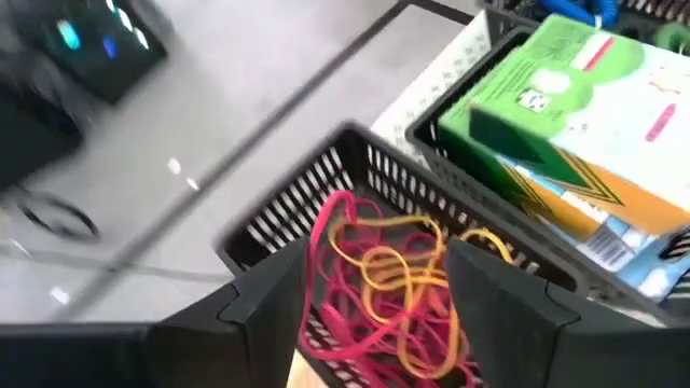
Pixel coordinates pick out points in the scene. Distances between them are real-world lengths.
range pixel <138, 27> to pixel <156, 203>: 1.11 meters
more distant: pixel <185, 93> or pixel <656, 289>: pixel <185, 93>
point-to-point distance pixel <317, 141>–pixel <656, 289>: 1.44 meters
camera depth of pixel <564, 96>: 0.16 meters
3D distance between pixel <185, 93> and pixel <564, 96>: 2.08 meters
